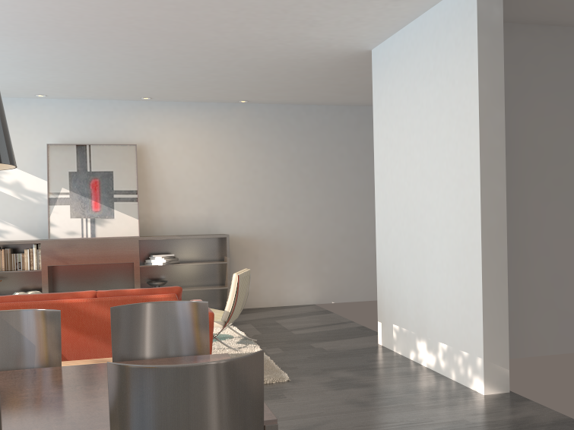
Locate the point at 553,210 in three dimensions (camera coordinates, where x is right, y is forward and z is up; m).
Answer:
(2.55, 6.32, 0.05)

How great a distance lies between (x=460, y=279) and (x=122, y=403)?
3.83 metres

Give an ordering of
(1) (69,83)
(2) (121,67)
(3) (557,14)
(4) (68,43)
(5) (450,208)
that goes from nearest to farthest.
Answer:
1. (5) (450,208)
2. (3) (557,14)
3. (4) (68,43)
4. (2) (121,67)
5. (1) (69,83)

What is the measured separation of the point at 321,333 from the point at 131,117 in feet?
14.5

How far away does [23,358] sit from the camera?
3.31 meters

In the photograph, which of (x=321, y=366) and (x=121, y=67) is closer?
(x=321, y=366)

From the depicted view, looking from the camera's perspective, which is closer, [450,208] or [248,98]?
[450,208]

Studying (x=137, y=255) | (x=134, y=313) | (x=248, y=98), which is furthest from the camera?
(x=248, y=98)

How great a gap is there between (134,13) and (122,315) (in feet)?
11.0

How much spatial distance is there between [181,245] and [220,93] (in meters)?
2.30

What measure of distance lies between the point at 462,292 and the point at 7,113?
7.15m

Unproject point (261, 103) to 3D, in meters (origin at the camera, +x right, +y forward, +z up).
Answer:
(-0.38, 10.46, 1.71)

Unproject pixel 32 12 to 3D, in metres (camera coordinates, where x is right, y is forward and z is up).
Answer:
(-2.12, 5.81, 1.69)

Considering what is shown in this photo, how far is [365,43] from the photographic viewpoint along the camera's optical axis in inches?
273

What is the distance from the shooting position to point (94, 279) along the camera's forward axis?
925cm

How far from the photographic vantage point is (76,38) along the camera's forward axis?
21.7 ft

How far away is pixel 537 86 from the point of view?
6294 mm

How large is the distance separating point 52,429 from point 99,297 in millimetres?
3149

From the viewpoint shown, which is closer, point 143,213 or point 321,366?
point 321,366

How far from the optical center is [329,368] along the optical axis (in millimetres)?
6100

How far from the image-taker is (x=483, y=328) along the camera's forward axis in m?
5.00

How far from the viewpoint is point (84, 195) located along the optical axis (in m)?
9.62

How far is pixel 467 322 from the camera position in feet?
17.2
